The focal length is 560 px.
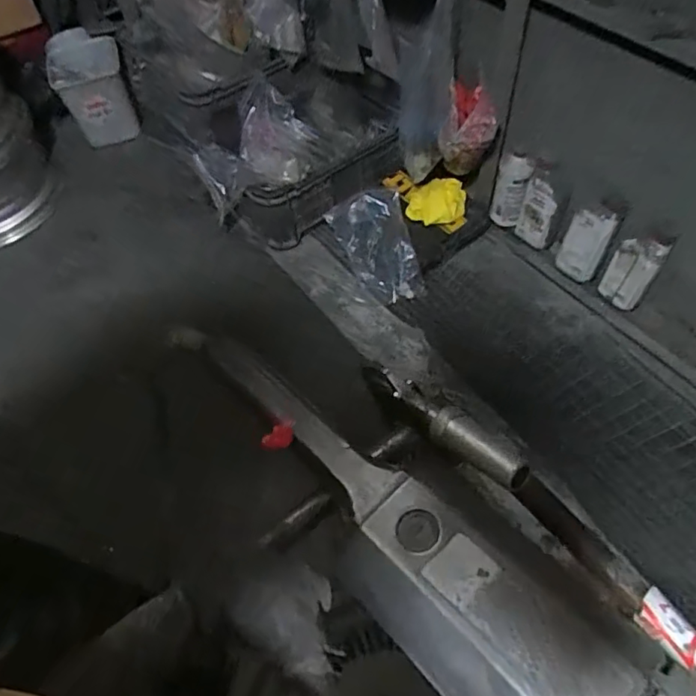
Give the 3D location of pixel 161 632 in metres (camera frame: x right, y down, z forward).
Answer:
(-0.111, 0.169, 0.334)

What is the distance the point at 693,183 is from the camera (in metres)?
1.231

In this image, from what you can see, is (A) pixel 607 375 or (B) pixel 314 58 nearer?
(A) pixel 607 375

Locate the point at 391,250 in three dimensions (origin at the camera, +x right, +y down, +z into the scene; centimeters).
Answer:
(10.6, -24.1, 138.2)

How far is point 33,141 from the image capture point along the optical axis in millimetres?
1468

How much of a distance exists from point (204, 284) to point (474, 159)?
2.652 feet

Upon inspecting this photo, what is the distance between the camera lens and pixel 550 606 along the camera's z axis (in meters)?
0.277

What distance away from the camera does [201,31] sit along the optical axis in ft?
4.511

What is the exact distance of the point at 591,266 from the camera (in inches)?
49.40

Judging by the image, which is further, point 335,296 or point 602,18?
point 335,296

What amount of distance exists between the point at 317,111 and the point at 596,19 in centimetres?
78.8

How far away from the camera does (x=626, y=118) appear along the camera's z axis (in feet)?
3.794

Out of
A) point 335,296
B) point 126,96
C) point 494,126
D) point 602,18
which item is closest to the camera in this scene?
point 602,18

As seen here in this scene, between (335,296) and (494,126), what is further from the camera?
(335,296)

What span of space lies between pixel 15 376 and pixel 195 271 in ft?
1.775

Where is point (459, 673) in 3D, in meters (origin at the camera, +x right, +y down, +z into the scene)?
(0.055, 0.161, 0.279)

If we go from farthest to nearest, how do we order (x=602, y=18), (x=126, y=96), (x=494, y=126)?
(x=126, y=96), (x=494, y=126), (x=602, y=18)

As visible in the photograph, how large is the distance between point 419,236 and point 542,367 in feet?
1.460

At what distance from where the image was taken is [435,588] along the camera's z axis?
0.958 feet

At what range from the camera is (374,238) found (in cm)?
138.2

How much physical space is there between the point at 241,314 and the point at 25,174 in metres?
0.669

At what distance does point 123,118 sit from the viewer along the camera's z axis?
159.9 cm

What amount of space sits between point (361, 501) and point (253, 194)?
117.1 cm
